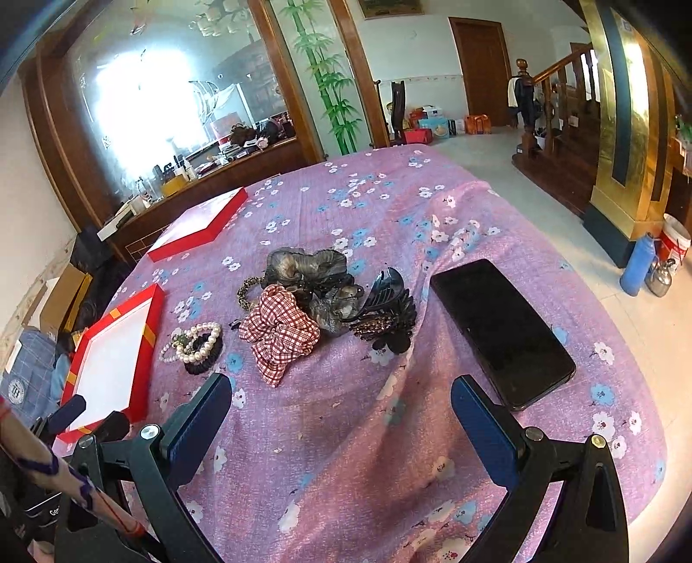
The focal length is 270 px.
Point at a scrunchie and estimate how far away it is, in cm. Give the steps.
Pixel: (282, 335)
Edges: (251, 310), (298, 357)
Size in the image = √((298 − 251)² + (357 − 310)²) = 66 px
Actual size ≈ 6.5 cm
Distance = focal length × actual size / size in the image = 270 × 6.5 / 66 = 26.6 cm
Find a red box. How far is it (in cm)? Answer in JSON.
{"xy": [203, 221], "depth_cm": 59.1}
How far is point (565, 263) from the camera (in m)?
0.212
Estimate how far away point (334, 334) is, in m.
0.267
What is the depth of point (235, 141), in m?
0.822
